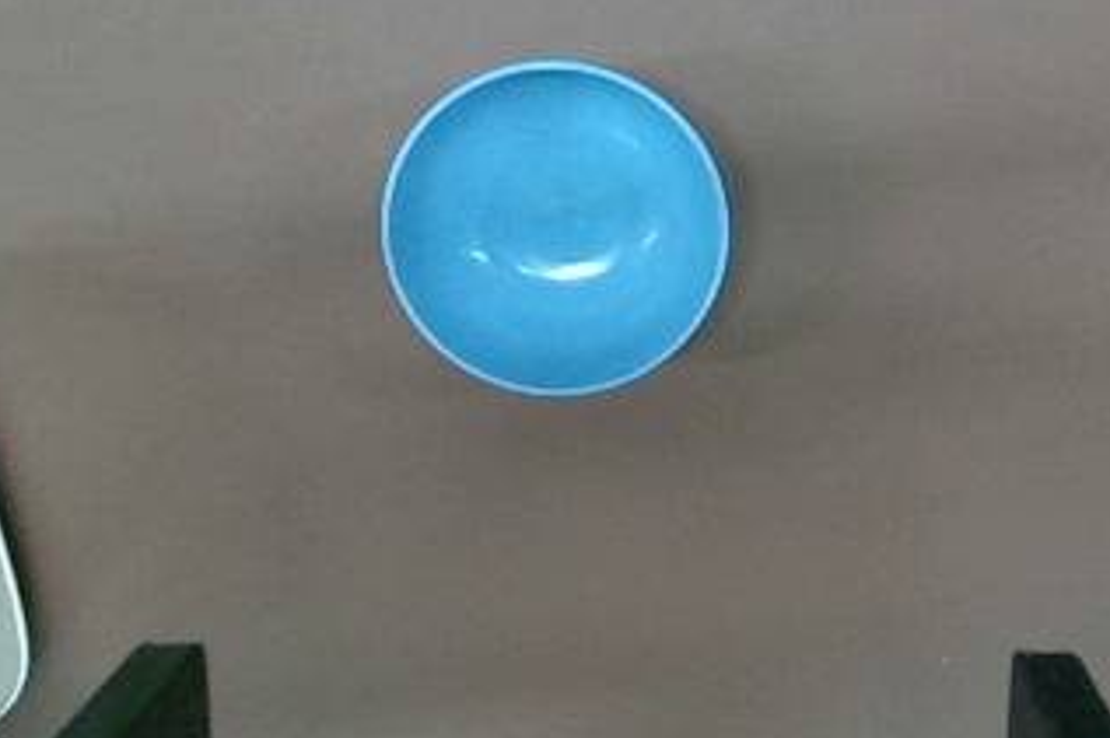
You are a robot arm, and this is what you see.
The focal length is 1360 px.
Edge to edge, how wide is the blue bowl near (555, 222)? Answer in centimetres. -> 13.6 cm.
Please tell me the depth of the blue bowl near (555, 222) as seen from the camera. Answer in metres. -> 0.576 m.
